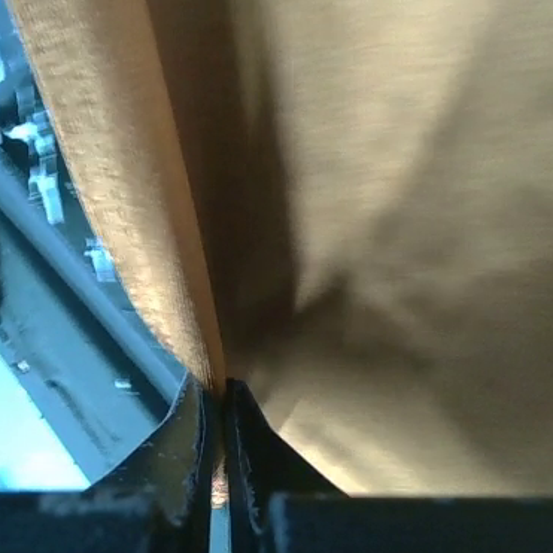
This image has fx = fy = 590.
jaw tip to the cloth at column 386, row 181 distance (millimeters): 71
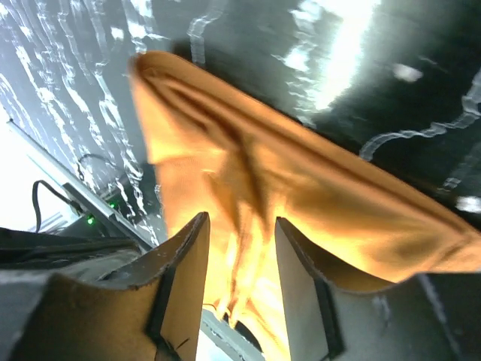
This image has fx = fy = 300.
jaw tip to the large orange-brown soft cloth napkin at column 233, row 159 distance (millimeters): 31
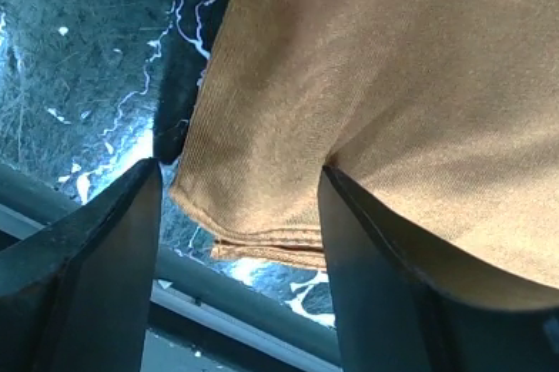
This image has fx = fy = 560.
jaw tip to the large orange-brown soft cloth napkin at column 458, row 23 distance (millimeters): 68
